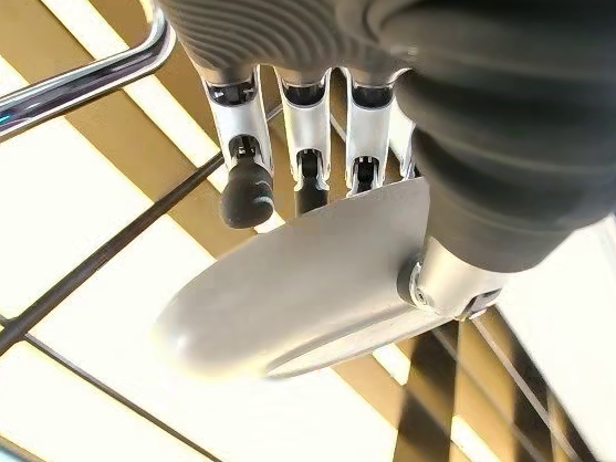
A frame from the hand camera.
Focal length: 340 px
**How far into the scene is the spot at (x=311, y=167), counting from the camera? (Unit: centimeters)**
13.5 cm

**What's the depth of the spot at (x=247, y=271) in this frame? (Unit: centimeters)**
11.6 cm

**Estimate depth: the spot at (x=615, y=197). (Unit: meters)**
0.049 m

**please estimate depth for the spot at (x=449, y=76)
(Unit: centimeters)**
5.0 cm

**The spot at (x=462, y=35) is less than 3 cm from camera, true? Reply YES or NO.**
NO

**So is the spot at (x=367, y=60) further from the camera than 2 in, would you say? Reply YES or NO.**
YES

